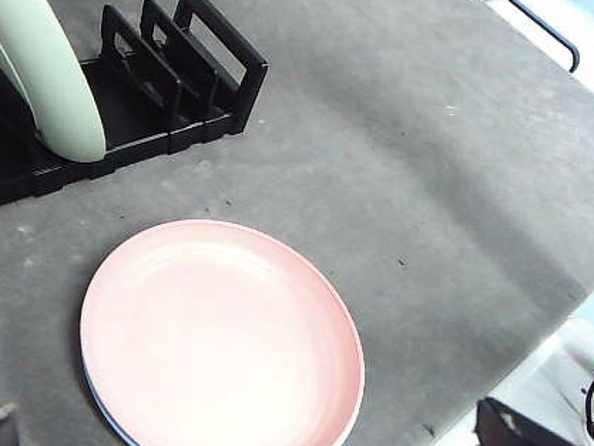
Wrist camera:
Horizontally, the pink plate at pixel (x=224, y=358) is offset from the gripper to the left.
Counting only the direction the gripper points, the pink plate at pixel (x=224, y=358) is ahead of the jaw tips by 30.2 centimeters.
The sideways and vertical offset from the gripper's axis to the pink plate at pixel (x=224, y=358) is 1.8 centimeters to the left and 15.2 centimeters down.
